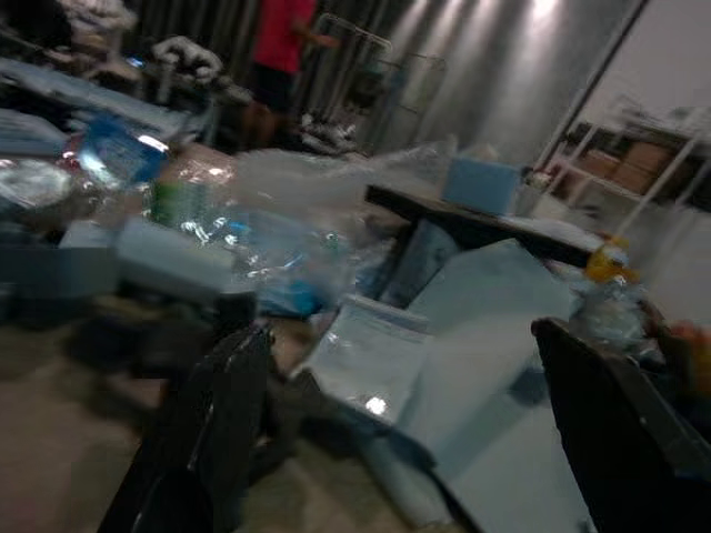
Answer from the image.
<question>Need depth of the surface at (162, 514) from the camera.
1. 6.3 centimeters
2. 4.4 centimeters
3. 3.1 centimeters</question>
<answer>1.</answer>
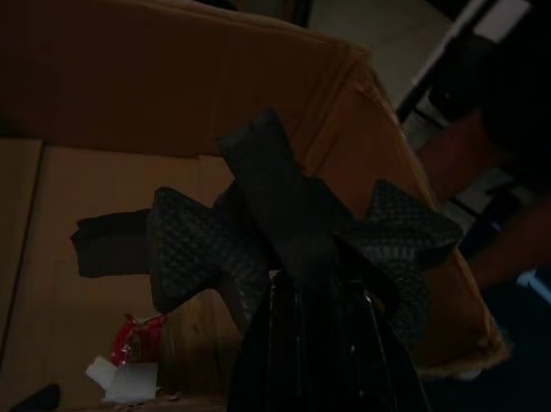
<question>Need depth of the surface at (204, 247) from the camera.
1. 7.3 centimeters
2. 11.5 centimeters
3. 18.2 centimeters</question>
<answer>2.</answer>
